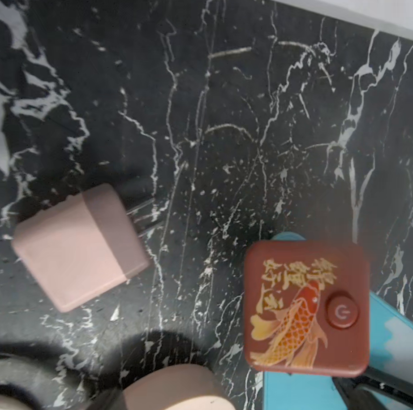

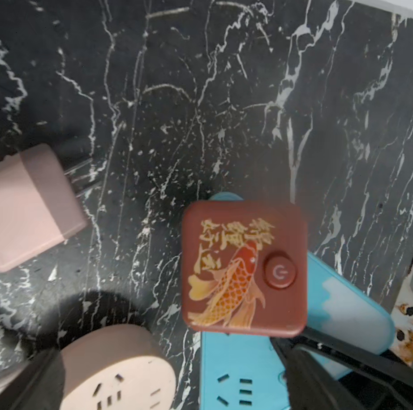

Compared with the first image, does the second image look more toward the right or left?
Right
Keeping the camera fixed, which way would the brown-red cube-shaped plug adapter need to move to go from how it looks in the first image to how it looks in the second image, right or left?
Left
